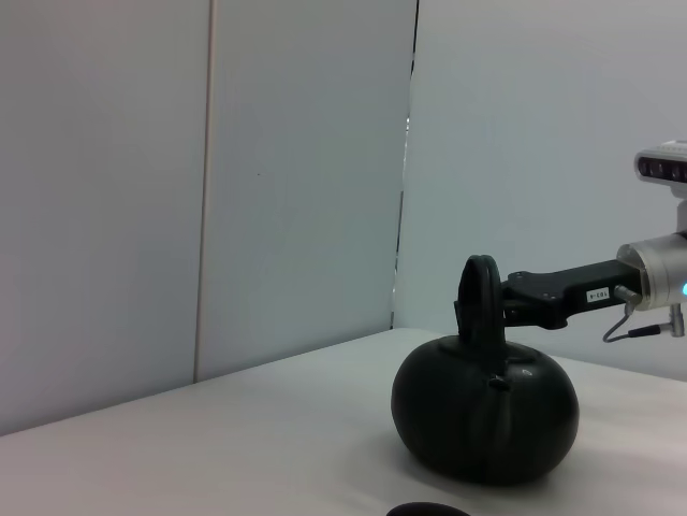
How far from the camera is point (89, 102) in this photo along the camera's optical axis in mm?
517

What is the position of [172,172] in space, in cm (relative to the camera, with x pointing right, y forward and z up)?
(-14.8, 59.3, 8.0)

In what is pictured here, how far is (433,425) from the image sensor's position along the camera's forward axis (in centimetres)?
44.2

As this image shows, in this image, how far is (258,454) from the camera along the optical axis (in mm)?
486

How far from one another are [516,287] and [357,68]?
0.41m

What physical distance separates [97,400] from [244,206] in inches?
9.32

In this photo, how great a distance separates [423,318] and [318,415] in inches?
16.65

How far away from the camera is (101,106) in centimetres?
52.5

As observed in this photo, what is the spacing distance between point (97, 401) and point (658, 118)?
2.271 feet

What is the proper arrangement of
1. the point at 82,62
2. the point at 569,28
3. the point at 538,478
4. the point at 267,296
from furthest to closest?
the point at 569,28, the point at 267,296, the point at 82,62, the point at 538,478

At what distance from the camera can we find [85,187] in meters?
0.52

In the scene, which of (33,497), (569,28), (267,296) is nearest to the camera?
(33,497)

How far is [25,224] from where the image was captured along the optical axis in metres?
0.49

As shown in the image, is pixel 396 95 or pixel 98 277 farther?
pixel 396 95

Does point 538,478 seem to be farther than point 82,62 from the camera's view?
No

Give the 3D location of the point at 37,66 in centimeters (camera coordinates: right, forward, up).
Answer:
(-21.6, 47.8, 14.1)

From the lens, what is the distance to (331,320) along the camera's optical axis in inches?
33.17

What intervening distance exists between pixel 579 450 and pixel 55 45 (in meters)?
0.51

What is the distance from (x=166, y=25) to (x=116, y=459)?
14.10 inches

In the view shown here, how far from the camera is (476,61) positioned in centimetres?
89.7

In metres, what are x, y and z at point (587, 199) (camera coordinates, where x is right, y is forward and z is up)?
(0.319, 0.835, 0.078)

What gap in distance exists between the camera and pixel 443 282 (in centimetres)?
94.7

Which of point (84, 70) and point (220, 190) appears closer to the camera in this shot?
point (84, 70)
